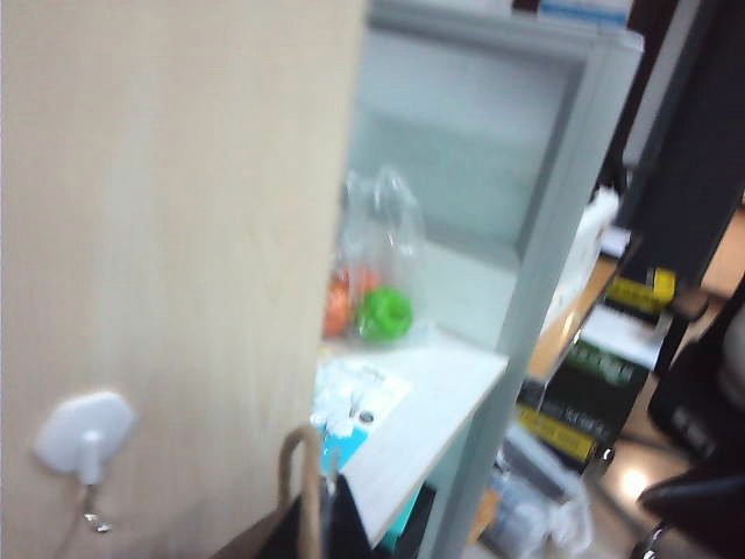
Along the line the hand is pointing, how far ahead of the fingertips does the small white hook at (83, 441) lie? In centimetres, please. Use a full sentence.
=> For the fingertips to be even with the small white hook at (83, 441), the arm must advance 6.7 centimetres.
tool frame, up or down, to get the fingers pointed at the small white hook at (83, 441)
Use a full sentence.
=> For pointing at the small white hook at (83, 441), the required vertical shift in the gripper's own frame is down.
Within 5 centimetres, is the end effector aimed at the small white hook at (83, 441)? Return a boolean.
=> false
